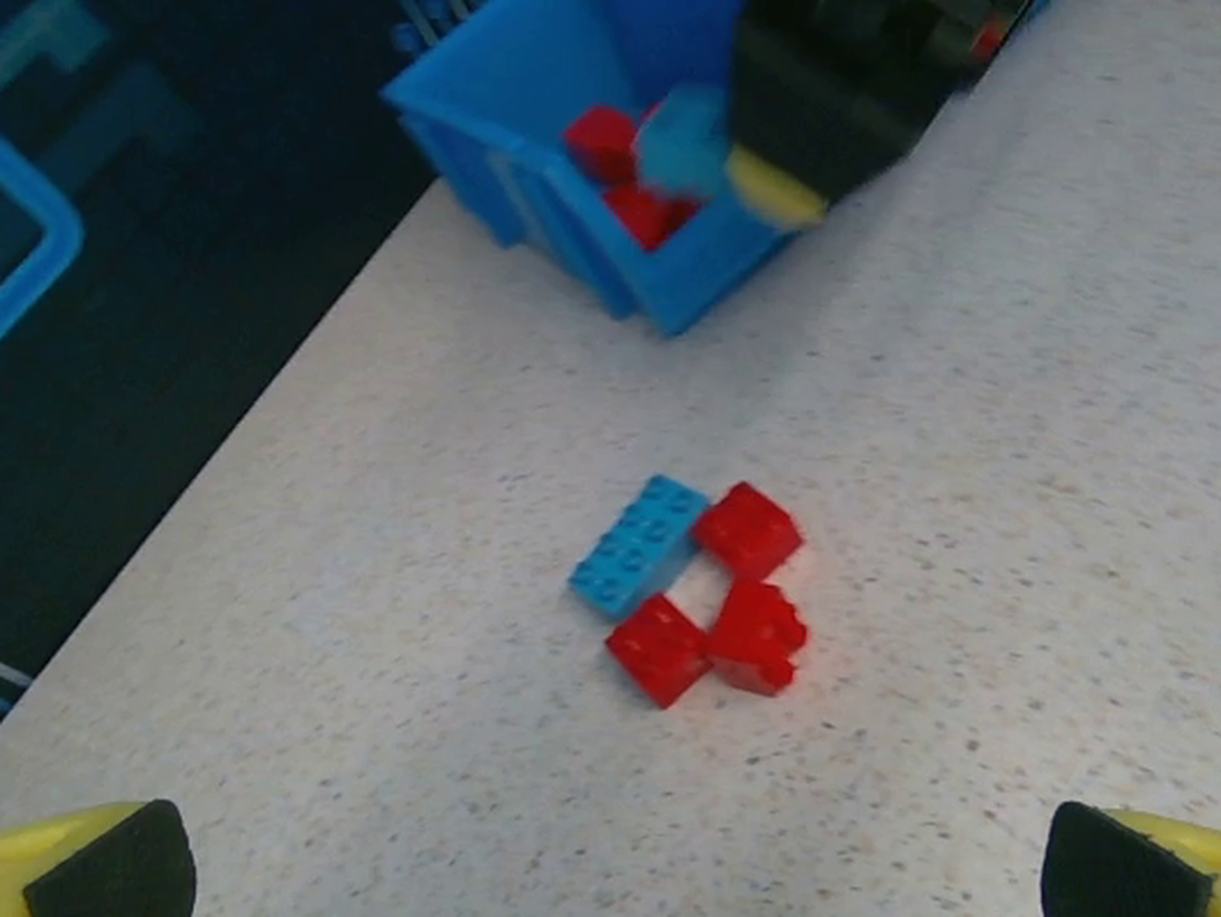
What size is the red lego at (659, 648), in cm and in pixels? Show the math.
True span ~ 3.5 cm
Endpoints: (628, 617), (692, 681)
Span in the image = sqrt((692 - 628)**2 + (681 - 617)**2) = 91 px
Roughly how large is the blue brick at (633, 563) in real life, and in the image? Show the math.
True span ~ 6.3 cm
Endpoints: (597, 607), (693, 492)
Span in the image = sqrt((693 - 597)**2 + (607 - 492)**2) = 150 px
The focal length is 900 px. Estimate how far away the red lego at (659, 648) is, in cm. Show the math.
Depth = focal length * true span / span in the image = 900 * 3.5 / 91 = 34.6 cm
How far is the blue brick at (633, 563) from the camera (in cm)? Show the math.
Depth = focal length * true span / span in the image = 900 * 6.3 / 150 = 37.8 cm
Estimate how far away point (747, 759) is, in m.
0.32
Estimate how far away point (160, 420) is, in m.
0.58
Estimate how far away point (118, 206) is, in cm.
53.4
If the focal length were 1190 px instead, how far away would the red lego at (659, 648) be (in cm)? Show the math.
Depth = focal length * true span / span in the image = 1190 * 3.5 / 91 = 45.8 cm
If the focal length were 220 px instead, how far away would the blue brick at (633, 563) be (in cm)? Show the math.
Depth = focal length * true span / span in the image = 220 * 6.3 / 150 = 9.2 cm
